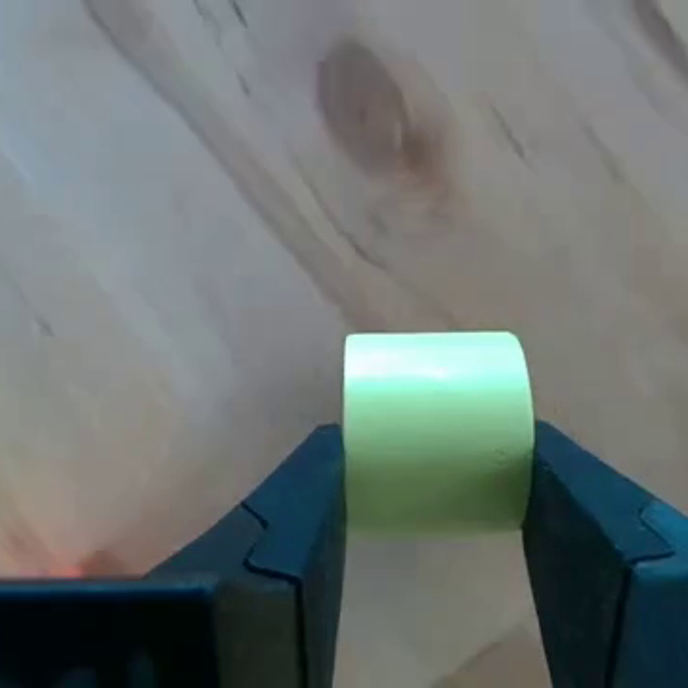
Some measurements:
The light green block seen at (438, 404) is roughly 2.8 cm across.
